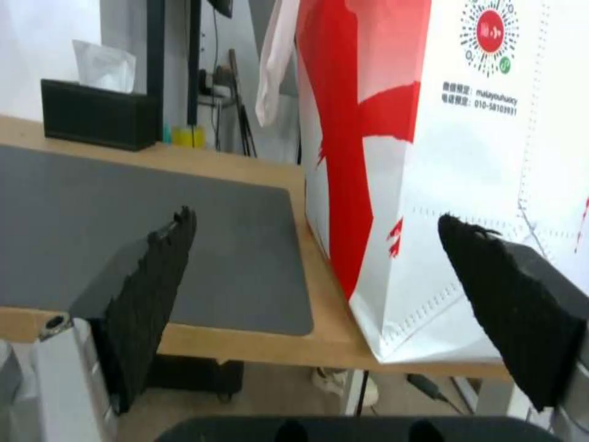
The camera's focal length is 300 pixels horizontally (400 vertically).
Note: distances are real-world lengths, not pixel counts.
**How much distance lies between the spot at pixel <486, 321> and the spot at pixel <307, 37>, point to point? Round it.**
25 centimeters

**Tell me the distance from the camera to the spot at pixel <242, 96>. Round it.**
273 centimeters

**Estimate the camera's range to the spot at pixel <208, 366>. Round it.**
126 centimeters

